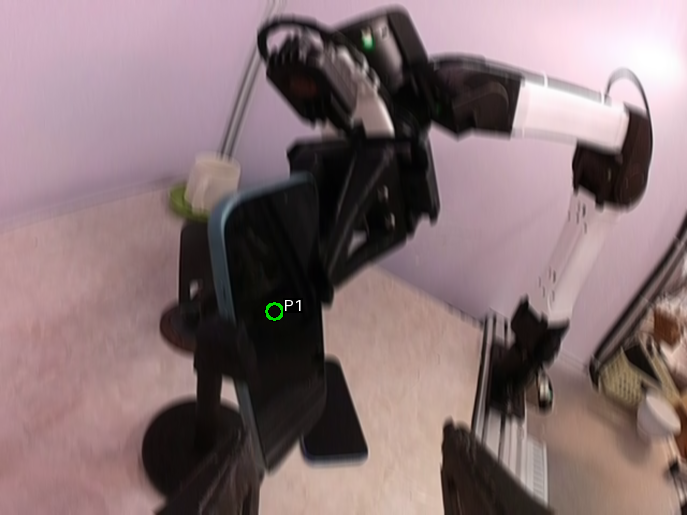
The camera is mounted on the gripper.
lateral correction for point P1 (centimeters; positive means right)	-3
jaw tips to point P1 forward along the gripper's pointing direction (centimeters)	7
